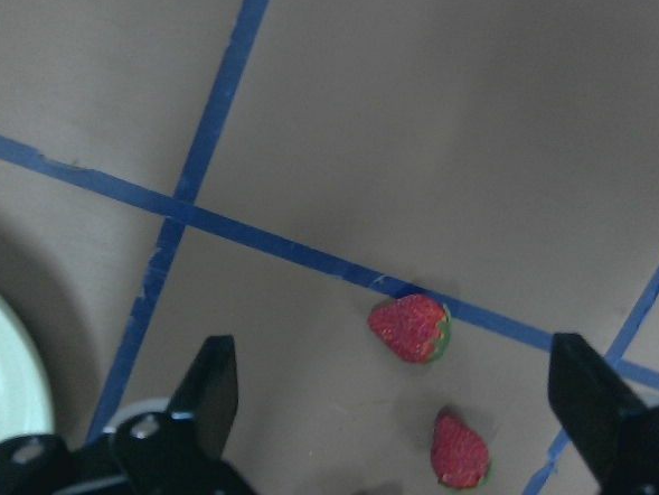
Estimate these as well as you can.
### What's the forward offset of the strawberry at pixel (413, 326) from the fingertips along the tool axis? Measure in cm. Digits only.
8

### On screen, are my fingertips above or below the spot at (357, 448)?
above

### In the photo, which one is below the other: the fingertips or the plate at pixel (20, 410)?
the plate at pixel (20, 410)

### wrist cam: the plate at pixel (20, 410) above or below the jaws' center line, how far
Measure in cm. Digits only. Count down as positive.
6

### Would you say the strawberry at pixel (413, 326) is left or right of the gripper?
right

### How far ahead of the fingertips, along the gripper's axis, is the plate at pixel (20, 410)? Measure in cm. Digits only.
7

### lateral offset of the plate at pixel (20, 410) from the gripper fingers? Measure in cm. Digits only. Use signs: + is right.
-17

